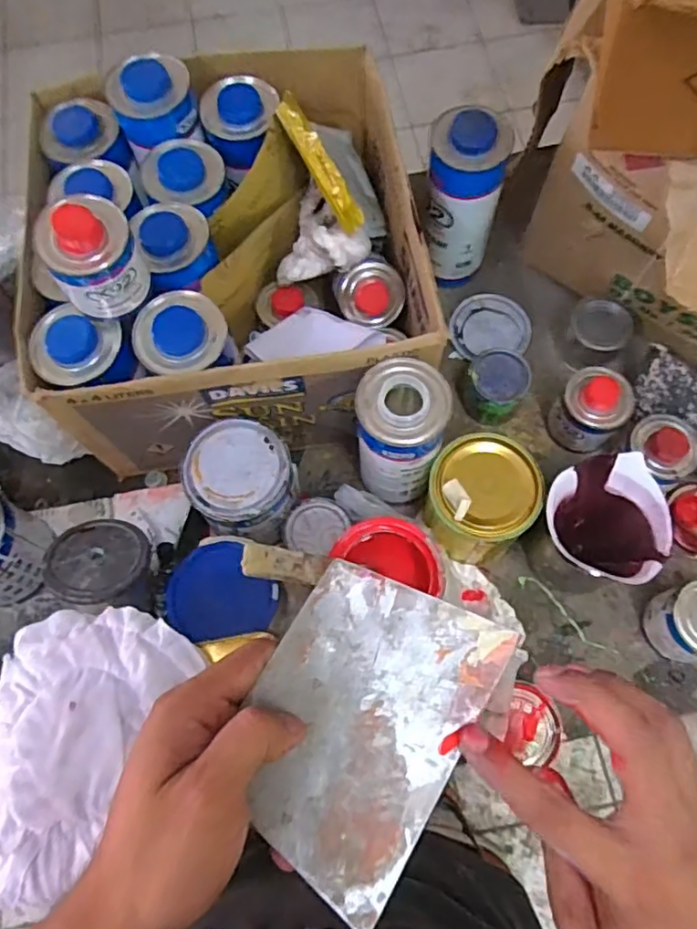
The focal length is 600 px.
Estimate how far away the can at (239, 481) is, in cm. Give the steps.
Edges: (239, 419), (240, 537)
Real size ≈ 12.1 cm
Size in pixels = sqrt((240 - 239)^2 + (537 - 419)^2) = 118 px
Depth = focal length * real size / size in pixels = 600 * 12.1 / 118 = 61.5 cm
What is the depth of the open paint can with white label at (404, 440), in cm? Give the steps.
Edges: (403, 358), (403, 504)
Real size ≈ 14.4 cm
Size in pixels = 504 - 358 = 146 px
Depth = focal length * real size / size in pixels = 600 * 14.4 / 146 = 59.2 cm
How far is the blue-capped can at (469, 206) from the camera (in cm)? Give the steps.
Edges: (471, 105), (464, 281)
Real size ≈ 20.3 cm
Size in pixels = sqrt((471 - 464)^2 + (281 - 105)^2) = 176 px
Depth = focal length * real size / size in pixels = 600 * 20.3 / 176 = 69.2 cm
